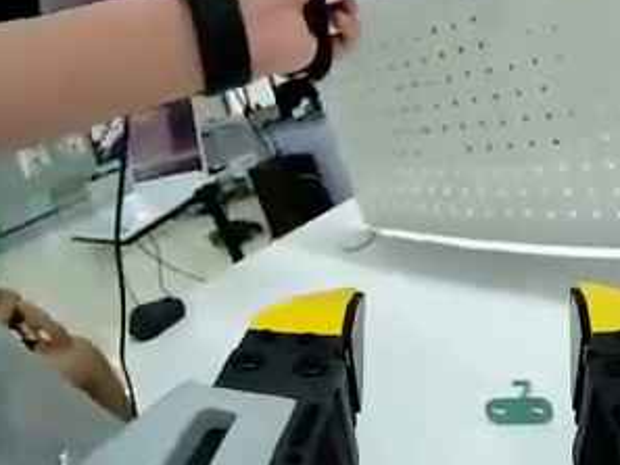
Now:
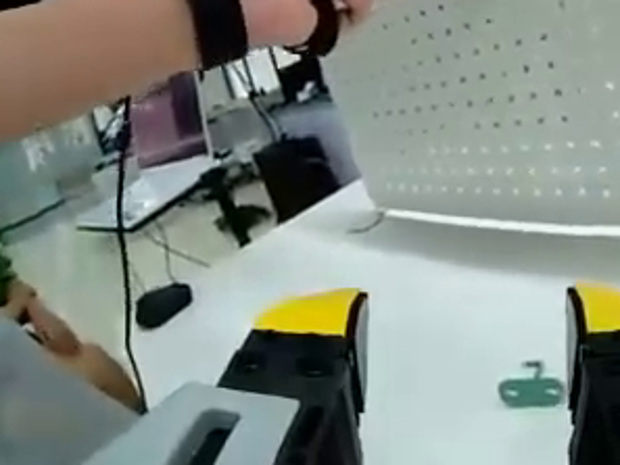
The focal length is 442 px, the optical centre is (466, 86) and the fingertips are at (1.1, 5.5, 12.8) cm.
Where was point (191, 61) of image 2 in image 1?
[195, 83]
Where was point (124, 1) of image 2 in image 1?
[125, 21]
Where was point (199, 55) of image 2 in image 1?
[203, 77]
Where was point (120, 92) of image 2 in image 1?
[124, 111]
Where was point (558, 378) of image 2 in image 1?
[547, 395]
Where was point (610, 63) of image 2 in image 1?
[600, 87]
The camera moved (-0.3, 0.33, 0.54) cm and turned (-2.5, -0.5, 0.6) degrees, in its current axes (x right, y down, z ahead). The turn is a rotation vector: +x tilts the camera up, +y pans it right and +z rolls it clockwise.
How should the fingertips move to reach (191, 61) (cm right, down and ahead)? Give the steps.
Same point in image 1: (195, 83)
Lens distortion: too large to triangulate
Depth ≈ 17.6 cm
Right of the camera ≈ -12.8 cm
Down from the camera ≈ -1.2 cm
Offset = (right, down, depth) - fingertips = (-12.8, -1.2, 17.6) - (1.1, 5.5, 12.8) = (-13.9, -6.7, 4.8) cm
Is that point where the fingertips would close? no
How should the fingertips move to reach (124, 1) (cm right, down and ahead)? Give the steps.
Same point in image 1: (125, 21)
Lens distortion: too large to triangulate
Depth ≈ 15.2 cm
Right of the camera ≈ -15.4 cm
Down from the camera ≈ -3.9 cm
Offset = (right, down, depth) - fingertips = (-15.4, -3.9, 15.2) - (1.1, 5.5, 12.8) = (-16.5, -9.4, 2.4) cm
Is that point where the fingertips would close? no
